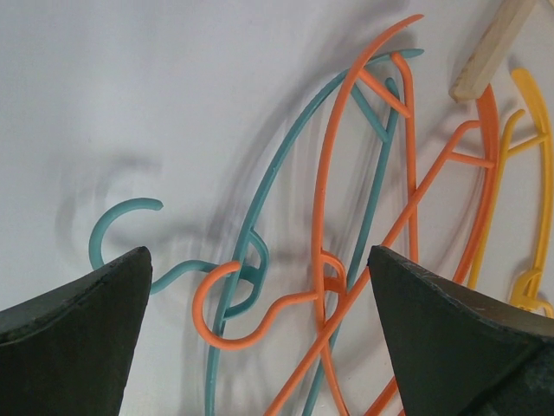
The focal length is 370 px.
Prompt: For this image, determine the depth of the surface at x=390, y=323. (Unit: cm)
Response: The image puts the surface at x=390, y=323 at a depth of 12.7 cm.

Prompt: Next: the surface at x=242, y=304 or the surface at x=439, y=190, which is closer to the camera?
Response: Between the surface at x=242, y=304 and the surface at x=439, y=190, the one that comes first in depth is the surface at x=242, y=304.

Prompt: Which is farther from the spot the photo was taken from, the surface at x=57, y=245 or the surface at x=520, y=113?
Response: Seen from the camera, of the surface at x=57, y=245 and the surface at x=520, y=113 the further one is the surface at x=520, y=113.

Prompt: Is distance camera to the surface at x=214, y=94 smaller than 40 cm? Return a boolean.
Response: true

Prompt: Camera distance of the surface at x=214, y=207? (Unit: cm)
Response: Relative to the camera, the surface at x=214, y=207 sits at a depth of 25.3 cm.

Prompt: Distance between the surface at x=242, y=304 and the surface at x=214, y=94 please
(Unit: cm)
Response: In the real scene, the surface at x=242, y=304 and the surface at x=214, y=94 are separated by 14.2 cm, point to point.

